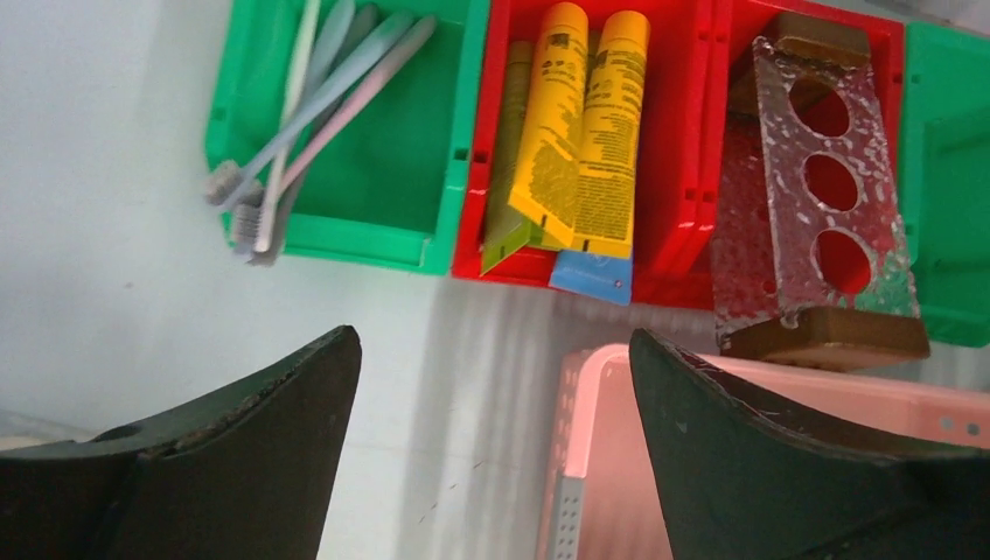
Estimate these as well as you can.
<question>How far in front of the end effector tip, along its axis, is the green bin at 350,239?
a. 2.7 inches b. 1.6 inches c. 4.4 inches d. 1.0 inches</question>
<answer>c. 4.4 inches</answer>
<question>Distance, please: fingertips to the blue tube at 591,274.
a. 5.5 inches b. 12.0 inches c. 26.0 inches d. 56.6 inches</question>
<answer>a. 5.5 inches</answer>
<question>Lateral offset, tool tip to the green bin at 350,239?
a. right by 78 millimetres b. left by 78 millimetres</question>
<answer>b. left by 78 millimetres</answer>
